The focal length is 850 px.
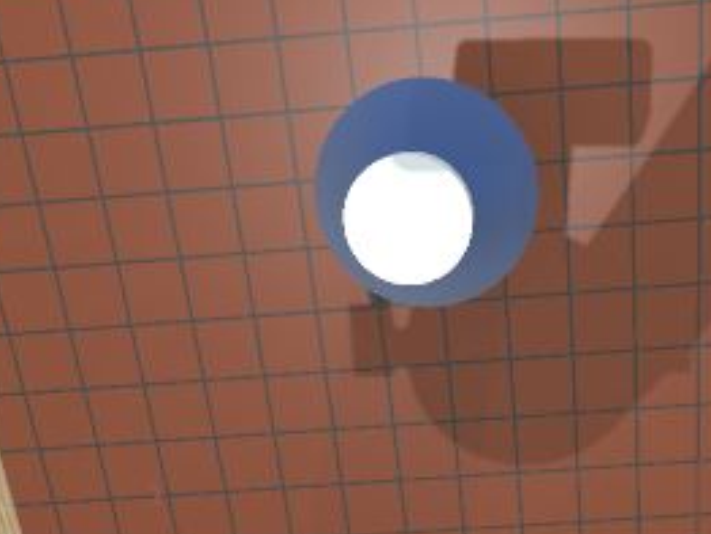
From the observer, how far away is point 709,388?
37.8 cm

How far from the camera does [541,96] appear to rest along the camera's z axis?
1.213 feet

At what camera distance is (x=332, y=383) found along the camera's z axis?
1.336 feet

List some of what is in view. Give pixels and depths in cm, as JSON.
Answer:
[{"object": "bottle", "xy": [424, 196], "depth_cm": 20.0}]

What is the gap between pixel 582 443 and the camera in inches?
15.47

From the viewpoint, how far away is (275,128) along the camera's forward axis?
0.39m
